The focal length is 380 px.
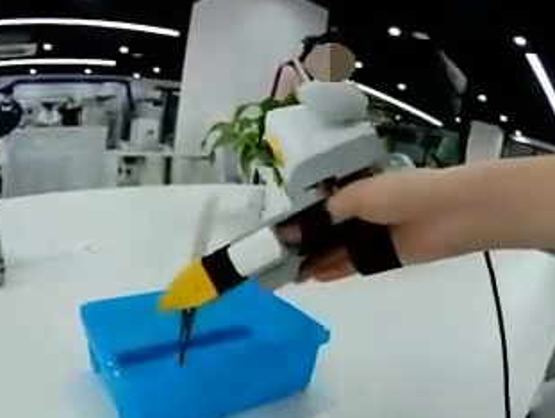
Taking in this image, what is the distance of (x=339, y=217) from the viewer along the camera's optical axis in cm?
23.3

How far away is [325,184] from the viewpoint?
235 millimetres

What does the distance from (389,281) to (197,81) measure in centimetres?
317.3

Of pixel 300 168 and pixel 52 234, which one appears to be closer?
pixel 300 168

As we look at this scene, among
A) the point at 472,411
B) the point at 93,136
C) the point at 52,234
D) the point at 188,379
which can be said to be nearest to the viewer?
the point at 188,379

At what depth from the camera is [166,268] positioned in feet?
1.639

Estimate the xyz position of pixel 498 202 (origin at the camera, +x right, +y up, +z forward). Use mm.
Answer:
(131, 11, 198)

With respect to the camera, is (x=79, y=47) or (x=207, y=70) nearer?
(x=207, y=70)

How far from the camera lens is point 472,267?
798 mm

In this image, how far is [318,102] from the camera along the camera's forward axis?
9.62 inches

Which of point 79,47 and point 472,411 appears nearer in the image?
point 472,411

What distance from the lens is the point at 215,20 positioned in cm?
314.2

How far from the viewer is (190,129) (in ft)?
11.148

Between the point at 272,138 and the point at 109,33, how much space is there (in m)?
5.164

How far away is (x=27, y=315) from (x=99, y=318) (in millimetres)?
135

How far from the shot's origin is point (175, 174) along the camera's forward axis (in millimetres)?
3427

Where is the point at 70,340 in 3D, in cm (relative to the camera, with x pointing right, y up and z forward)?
(-19.2, -11.3, 29.4)

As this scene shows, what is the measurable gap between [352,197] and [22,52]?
211.85 inches

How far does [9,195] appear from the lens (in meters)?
1.338

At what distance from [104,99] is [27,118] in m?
1.061

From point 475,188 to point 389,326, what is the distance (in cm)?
27.0

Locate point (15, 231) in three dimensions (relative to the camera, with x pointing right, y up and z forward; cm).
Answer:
(-49.5, -1.3, 59.4)

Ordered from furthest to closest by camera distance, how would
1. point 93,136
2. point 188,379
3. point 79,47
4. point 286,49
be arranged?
1. point 79,47
2. point 286,49
3. point 93,136
4. point 188,379
